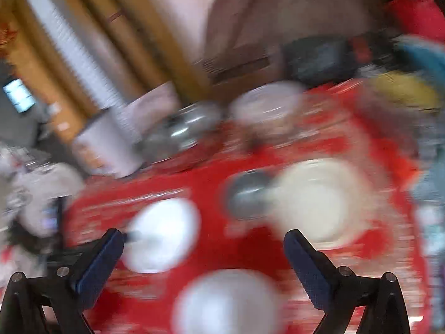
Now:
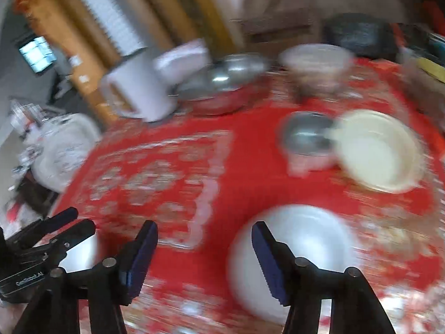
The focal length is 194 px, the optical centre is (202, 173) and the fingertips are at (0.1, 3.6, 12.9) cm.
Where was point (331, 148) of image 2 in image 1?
[268, 208]
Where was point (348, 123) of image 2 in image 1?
[286, 179]
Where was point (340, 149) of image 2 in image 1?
[278, 208]
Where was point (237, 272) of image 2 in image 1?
[186, 321]
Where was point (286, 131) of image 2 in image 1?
[227, 194]
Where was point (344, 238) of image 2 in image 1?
[267, 300]
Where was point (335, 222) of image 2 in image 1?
[259, 286]
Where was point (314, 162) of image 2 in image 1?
[253, 223]
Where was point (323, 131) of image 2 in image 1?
[261, 192]
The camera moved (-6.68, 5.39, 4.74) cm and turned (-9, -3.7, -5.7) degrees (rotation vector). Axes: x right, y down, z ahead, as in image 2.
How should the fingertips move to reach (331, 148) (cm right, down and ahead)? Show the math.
Match in image 1: (268, 208)
Lens distortion: too large to triangulate
Depth: about 21.9 cm
Right of the camera: about 17.6 cm
Down from the camera: about -3.5 cm
From the fingertips = (right, down, depth) - fingertips = (17.6, -3.5, 21.9) - (0.1, 3.6, 12.9) = (17.5, -7.1, 9.0) cm
Would closing now pinch that exact spot? no
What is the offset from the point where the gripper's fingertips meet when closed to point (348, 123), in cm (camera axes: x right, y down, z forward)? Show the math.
Match in image 1: (286, 179)
Lens distortion: too large to triangulate
Depth: about 22.2 cm
Right of the camera: about 21.8 cm
Down from the camera: about -7.6 cm
From the fingertips = (right, down, depth) - fingertips = (21.8, -7.6, 22.2) - (0.1, 3.6, 12.9) = (21.7, -11.2, 9.3) cm
Would closing now pinch that exact spot? no
